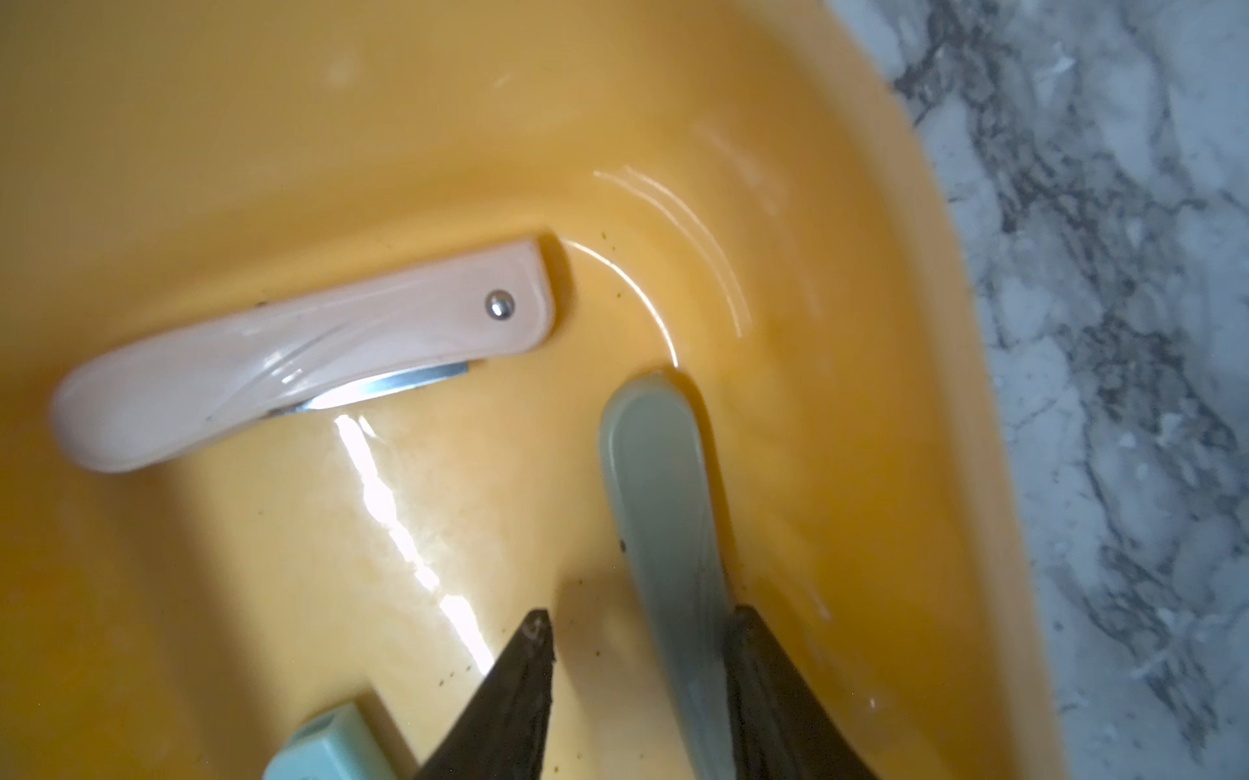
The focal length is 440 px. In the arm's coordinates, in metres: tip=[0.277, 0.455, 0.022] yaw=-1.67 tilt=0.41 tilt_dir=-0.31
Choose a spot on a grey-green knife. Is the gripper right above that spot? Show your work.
Grey-green knife: at (659, 500)
Going straight down, the gripper lands at: (625, 608)
Offset right in the image: about 0.006 m
Offset up in the image: about 0.028 m
Image right, in the arm's axes = (cos(yaw), sin(yaw)) = (cos(-1.67), sin(-1.67)) = (-0.099, -0.995)
Image up, in the arm's axes = (-sin(yaw), cos(yaw)) = (0.995, -0.099)
Move = offset right * image right + offset up * image up = 0.006 * (-0.099, -0.995) + 0.028 * (0.995, -0.099) = (0.027, -0.009) m
Goal = tip + move = (0.277, 0.455) + (0.027, -0.009) = (0.304, 0.446) m
Length of the move = sqrt(0.027^2 + (-0.009)^2) = 0.028 m
Lined up (within 0.02 m)? 0.028 >= 0.02, so no
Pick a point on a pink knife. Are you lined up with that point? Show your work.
Pink knife: at (304, 351)
Going straight down, the gripper lands at: (625, 608)
Offset right in the image: about -0.067 m
Offset up in the image: about 0.058 m
Image right, in the arm's axes = (cos(yaw), sin(yaw)) = (cos(-1.67), sin(-1.67)) = (-0.099, -0.995)
Image up, in the arm's axes = (-sin(yaw), cos(yaw)) = (0.995, -0.099)
Move = offset right * image right + offset up * image up = -0.067 * (-0.099, -0.995) + 0.058 * (0.995, -0.099) = (0.064, 0.061) m
Goal = tip + move = (0.277, 0.455) + (0.064, 0.061) = (0.341, 0.516) m
Length of the move = sqrt(0.064^2 + 0.061^2) = 0.088 m
Lined up (within 0.02 m)? 0.088 >= 0.02, so no
